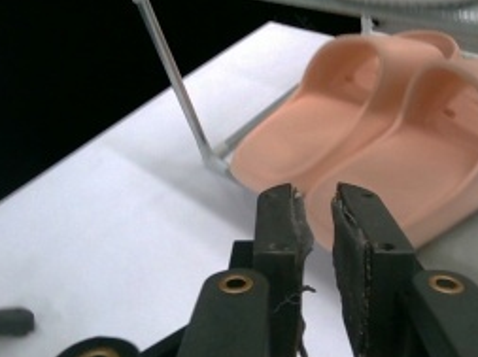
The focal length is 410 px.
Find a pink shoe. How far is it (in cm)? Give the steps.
Position in the image: (467, 142)
Opposite edges: (404, 103), (475, 210)
Span in the image = √((475 − 404)² + (210 − 103)²) = 128 px
Actual span ≈ 10.0 cm
Distance from the camera = focal length × actual span / span in the image = 410 × 10.0 / 128 = 32.0 cm
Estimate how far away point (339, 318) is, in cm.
27.3
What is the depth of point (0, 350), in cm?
31.4
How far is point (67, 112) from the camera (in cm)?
101.4
